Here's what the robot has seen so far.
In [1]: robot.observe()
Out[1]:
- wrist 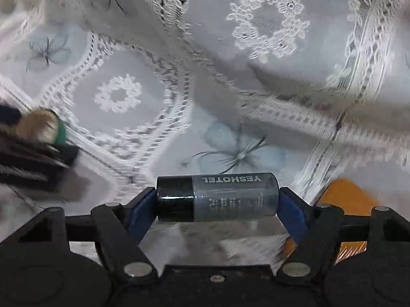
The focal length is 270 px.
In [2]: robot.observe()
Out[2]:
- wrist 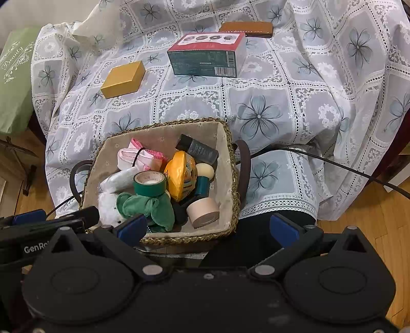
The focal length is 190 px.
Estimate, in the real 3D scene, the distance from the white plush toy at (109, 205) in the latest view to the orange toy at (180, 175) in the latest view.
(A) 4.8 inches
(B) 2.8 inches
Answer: (A)
